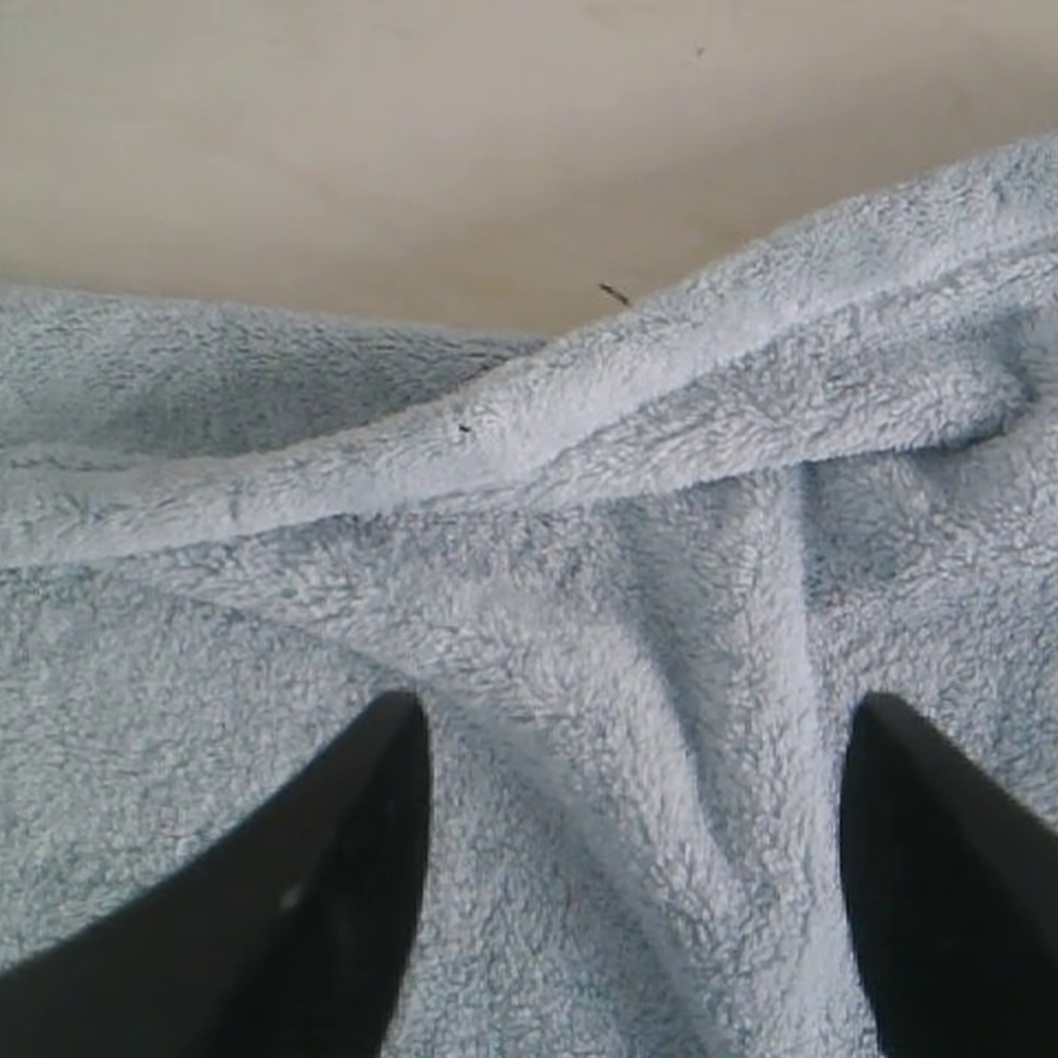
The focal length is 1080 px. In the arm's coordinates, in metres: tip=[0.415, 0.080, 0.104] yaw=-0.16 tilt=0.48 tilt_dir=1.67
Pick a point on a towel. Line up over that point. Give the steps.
Towel: pixel (990, 446)
Where the gripper would land: (698, 698)
Error right in the image ≈ 0.059 m
Error up in the image ≈ 0.053 m
Image right, in the arm's axes = (cos(yaw), sin(yaw)) = (cos(-0.16), sin(-0.16)) = (0.987, -0.159)
Image up, in the arm's axes = (-sin(yaw), cos(yaw)) = (0.159, 0.987)
Move = error right × image right + error up × image up = 0.059 × (0.987, -0.159) + 0.053 × (0.159, 0.987) = (0.067, 0.043) m
Goal = tip + move = (0.415, 0.080) + (0.067, 0.043) = (0.482, 0.123) m
Length of the move = √(0.067² + 0.043²) = 0.080 m
Lined up before the move (within 0.02 m)? 0.080 ≥ 0.02, so no
